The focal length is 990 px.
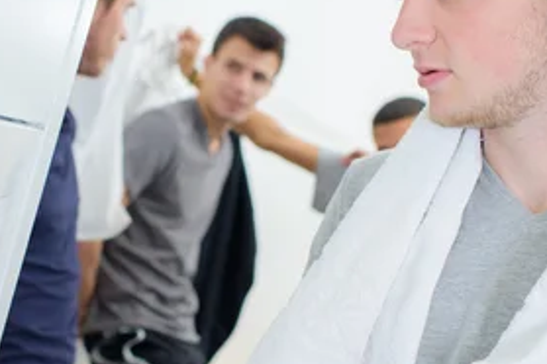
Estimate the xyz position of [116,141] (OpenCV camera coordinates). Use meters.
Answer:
(-0.36, -0.09, 2.25)

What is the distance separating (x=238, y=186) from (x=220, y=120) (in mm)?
232

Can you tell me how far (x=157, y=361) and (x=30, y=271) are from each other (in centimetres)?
79

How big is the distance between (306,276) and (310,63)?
9.35ft

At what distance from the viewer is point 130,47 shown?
2.33 metres

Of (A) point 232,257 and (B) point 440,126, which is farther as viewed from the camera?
(A) point 232,257

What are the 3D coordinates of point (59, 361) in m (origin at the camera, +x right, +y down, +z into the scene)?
(-0.37, 0.31, 1.68)

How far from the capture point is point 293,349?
3.19ft

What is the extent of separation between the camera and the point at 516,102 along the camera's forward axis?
3.15ft

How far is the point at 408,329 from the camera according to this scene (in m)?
0.93

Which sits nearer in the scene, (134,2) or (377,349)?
(377,349)

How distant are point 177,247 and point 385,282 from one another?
5.13 ft

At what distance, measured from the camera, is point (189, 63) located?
2.67 m

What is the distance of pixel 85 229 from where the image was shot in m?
2.21

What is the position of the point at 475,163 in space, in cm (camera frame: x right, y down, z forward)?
(20, -2, 101)

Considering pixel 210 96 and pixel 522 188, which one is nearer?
pixel 522 188

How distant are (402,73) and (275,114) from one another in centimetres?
102

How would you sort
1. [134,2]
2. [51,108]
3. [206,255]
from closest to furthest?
[51,108], [134,2], [206,255]

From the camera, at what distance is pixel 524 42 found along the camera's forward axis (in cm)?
96

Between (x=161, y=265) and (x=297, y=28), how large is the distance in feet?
4.91

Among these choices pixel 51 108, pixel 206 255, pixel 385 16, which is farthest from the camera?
pixel 385 16

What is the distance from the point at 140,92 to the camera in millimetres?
2624

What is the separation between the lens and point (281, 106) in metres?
3.34
